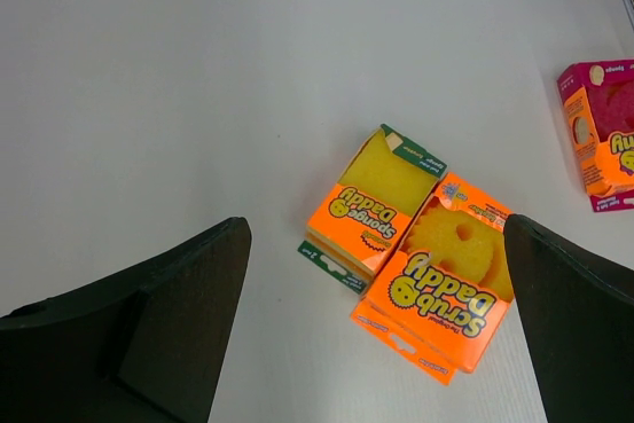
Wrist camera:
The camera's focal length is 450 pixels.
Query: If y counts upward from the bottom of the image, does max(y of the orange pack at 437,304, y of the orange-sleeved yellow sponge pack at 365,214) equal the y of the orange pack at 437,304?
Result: no
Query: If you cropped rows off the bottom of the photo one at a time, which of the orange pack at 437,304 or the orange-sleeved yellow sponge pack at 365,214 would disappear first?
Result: the orange pack
